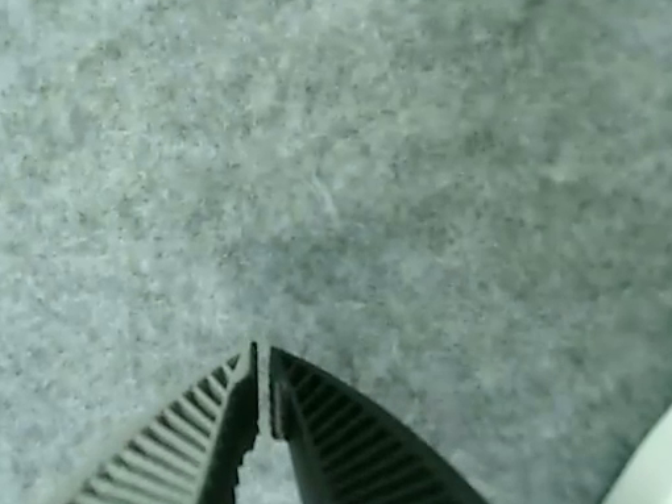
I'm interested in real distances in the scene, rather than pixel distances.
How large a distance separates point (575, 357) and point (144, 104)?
13.8 centimetres

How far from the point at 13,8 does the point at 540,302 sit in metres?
0.163

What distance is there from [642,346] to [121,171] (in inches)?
6.01

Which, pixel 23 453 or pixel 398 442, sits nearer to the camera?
pixel 398 442

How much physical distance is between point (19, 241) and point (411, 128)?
11.4 cm

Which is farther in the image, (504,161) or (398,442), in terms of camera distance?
(504,161)

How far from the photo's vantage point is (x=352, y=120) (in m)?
0.161

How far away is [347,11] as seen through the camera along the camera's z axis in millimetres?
156

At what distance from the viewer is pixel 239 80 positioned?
0.159m

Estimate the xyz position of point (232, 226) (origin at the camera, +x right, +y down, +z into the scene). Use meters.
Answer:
(-0.029, -0.007, 0.166)

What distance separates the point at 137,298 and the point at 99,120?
1.98 inches

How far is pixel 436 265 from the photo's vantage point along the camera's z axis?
16.8cm

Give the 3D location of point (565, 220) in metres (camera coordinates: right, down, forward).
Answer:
(0.062, -0.009, 0.166)

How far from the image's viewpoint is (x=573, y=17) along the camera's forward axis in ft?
0.516

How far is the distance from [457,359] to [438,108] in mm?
70

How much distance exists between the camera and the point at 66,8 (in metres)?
0.156

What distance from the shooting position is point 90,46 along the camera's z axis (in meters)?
0.158

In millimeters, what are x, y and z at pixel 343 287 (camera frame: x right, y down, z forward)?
(2, 10, 169)

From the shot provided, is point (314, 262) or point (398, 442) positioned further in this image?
point (314, 262)

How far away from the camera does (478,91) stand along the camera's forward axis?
0.526 ft

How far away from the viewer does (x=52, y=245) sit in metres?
0.166
